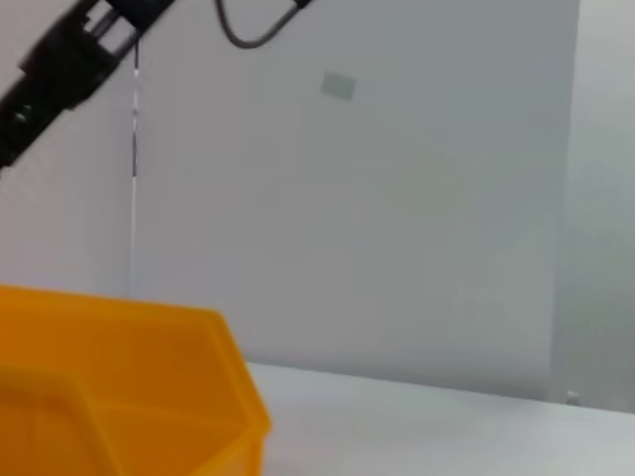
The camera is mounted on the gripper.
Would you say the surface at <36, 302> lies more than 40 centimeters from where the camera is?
yes

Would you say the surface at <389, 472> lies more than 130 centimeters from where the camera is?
no

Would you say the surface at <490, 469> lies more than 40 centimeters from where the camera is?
yes

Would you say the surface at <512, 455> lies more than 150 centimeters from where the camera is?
no

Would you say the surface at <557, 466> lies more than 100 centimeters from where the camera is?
no

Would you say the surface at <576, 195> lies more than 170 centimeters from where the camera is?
yes

